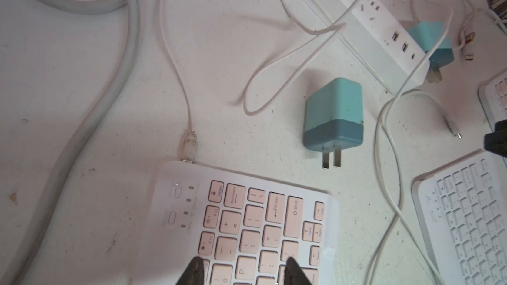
### In camera terms, does the TCP go up or down to point at the teal charger near (x=334, y=111)?
Up.

### In camera terms, does the TCP go up or down to point at the power strip?
Up.

### From the fingertips, how far forward (along the gripper axis) is the teal charger near (x=334, y=111)?
81 millimeters.

### can u tell if the power strip is left or right of gripper
Right.

### Question for the scene: gripper goes 200 millimeters ahead in its facing direction — is the power strip still beyond it?
Nope.

### Identify whether the teal charger near (x=334, y=111) is left or right of the gripper in the image.
Right.

